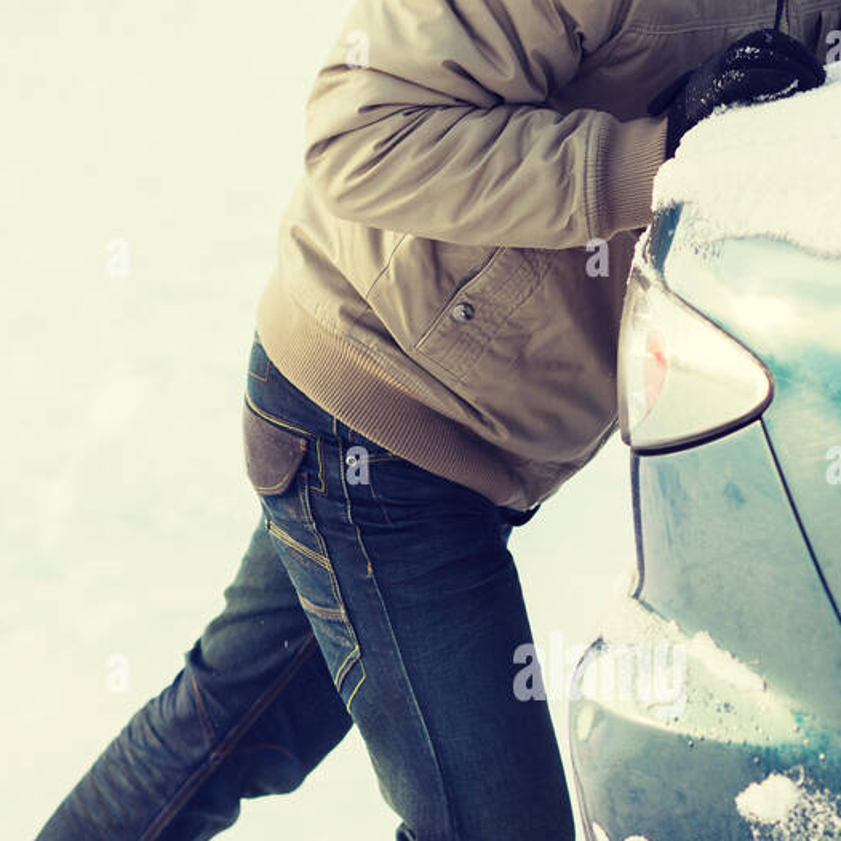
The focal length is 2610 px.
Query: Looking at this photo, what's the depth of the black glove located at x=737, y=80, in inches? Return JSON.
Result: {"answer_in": 87.8}
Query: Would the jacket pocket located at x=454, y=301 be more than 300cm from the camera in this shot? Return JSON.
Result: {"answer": false}
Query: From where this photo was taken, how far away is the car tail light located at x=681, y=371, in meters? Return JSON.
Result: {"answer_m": 2.184}
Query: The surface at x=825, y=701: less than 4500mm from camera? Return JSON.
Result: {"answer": true}
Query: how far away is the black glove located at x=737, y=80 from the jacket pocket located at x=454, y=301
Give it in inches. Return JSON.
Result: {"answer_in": 13.2}
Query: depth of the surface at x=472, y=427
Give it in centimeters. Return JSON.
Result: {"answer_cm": 244.7}
